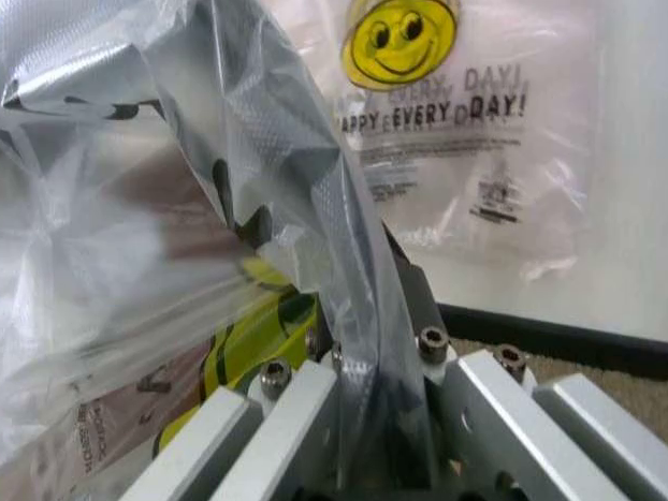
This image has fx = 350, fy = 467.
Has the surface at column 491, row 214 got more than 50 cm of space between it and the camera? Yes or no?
no
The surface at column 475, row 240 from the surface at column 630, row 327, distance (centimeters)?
Looks like 22.9 cm.
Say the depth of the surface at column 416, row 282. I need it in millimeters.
I'd say 116 mm.
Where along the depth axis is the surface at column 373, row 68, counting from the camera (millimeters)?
Roughly 361 mm from the viewpoint.
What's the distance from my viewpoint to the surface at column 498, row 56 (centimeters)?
The camera is 28.5 cm from the surface at column 498, row 56.
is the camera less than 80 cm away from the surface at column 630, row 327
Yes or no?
yes
